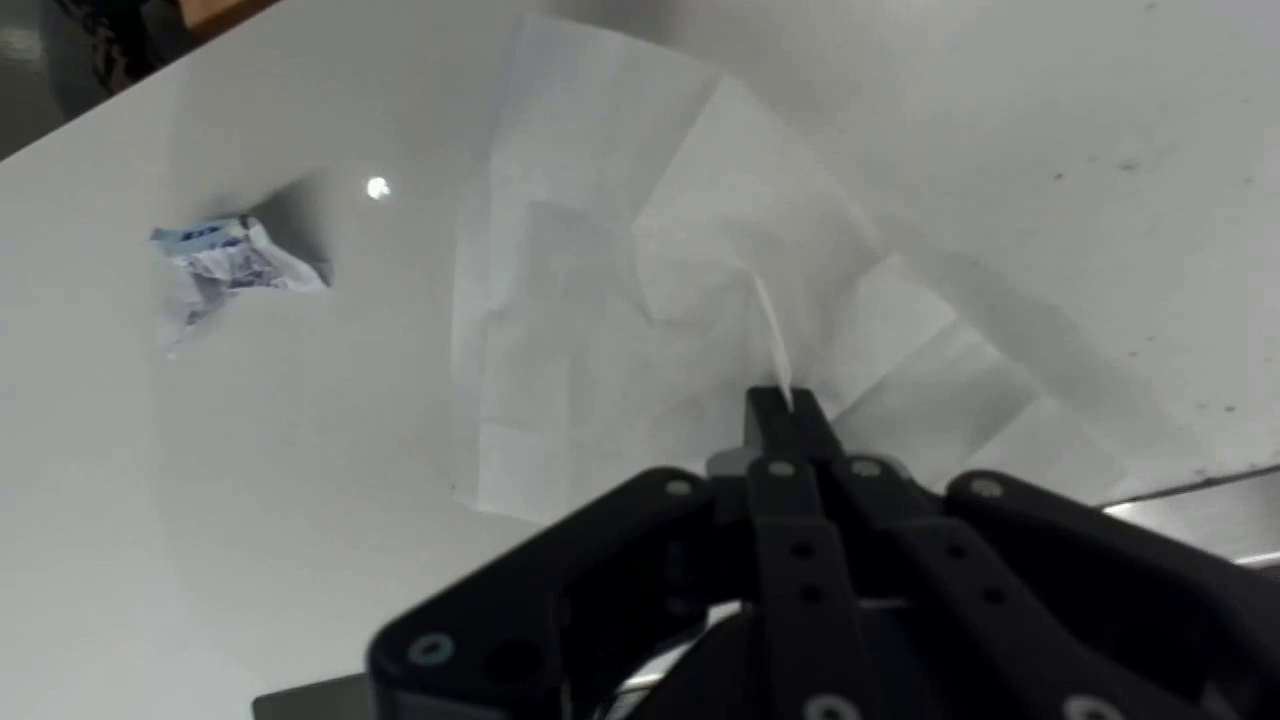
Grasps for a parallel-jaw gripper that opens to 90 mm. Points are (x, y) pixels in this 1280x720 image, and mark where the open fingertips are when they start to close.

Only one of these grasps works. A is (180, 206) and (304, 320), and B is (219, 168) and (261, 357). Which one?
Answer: B

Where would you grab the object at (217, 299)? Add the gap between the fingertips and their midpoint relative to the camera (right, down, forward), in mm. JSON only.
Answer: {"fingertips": [[217, 190], [260, 334]], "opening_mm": 48, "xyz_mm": [-124, -31, 224]}

